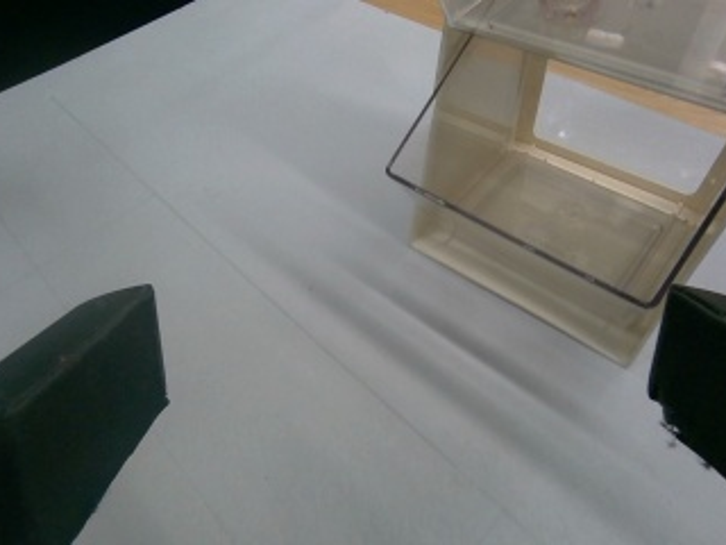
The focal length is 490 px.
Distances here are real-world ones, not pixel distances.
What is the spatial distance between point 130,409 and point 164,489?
0.184 meters

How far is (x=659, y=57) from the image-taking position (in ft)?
0.602

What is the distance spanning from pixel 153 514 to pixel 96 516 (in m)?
0.027

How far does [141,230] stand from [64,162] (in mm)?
117

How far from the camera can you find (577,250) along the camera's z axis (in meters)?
0.290

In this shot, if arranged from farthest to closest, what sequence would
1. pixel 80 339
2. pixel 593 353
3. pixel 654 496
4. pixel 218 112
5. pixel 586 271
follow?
pixel 218 112 → pixel 586 271 → pixel 593 353 → pixel 654 496 → pixel 80 339

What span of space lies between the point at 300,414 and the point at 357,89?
0.281m

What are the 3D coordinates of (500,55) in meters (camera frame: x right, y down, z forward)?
(0.075, -0.118, 0.268)

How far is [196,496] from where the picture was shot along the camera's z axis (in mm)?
229

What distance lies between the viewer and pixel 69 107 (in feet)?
1.430

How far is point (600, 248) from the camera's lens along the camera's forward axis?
11.41 inches

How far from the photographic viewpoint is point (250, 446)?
0.788 ft

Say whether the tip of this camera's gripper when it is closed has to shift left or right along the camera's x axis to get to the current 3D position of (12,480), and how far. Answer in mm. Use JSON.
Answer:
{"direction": "left", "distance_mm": 47}

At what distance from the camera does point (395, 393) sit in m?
0.250

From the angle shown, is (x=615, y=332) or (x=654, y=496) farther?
(x=615, y=332)

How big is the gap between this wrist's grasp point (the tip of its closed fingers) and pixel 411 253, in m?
0.193

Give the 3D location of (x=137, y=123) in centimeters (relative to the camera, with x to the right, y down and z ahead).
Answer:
(-19.1, -12.5, 41.3)

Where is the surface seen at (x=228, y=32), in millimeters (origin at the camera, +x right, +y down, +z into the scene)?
(-136, -241, 494)

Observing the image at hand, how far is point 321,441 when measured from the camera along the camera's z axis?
0.239m

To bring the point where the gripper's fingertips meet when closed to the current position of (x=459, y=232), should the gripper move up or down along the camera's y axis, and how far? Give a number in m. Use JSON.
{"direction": "up", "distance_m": 0.031}

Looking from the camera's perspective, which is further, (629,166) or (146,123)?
(146,123)

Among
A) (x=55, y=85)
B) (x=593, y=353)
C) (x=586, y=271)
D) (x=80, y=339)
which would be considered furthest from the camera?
(x=55, y=85)

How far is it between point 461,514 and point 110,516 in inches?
6.34

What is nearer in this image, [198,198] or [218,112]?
[198,198]

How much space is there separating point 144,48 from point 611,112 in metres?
0.434

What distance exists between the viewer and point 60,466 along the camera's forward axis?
0.200 ft

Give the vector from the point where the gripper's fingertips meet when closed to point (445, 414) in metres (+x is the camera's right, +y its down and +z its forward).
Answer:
(0.032, 0.063, 0.129)
